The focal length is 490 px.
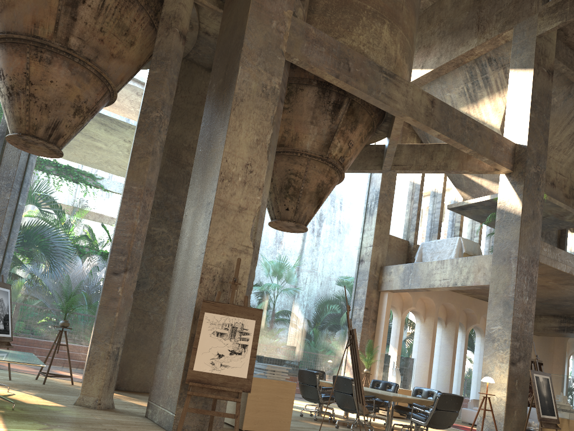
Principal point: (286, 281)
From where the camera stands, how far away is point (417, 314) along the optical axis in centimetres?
5243

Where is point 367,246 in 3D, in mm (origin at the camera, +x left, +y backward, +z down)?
(-2334, -14296, -1047)

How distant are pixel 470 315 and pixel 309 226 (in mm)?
41493

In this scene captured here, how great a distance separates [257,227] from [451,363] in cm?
970

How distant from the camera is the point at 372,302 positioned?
13975 millimetres

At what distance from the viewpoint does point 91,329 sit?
38.2m

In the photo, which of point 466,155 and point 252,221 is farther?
point 466,155

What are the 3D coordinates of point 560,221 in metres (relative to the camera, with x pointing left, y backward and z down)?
(-8.00, -14.41, -1.76)

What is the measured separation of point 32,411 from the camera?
18.5 feet

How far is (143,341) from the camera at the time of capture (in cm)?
925

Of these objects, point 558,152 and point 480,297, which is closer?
point 558,152

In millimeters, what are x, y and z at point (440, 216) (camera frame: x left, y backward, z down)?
(-4834, -15475, -2066)

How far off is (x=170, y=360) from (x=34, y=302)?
123 feet

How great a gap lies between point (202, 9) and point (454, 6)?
838 cm

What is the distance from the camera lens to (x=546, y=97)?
10899 mm

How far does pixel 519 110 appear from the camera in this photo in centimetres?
1079

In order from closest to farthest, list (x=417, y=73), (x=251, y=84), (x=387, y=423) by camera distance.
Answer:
(x=251, y=84) → (x=387, y=423) → (x=417, y=73)

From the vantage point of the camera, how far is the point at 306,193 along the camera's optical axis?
31.6 ft

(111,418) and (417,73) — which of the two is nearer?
(111,418)

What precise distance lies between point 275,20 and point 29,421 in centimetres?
571

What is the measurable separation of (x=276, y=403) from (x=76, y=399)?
2904mm

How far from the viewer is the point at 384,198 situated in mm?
14424

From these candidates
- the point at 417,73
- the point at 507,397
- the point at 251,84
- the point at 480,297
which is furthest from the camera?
the point at 480,297
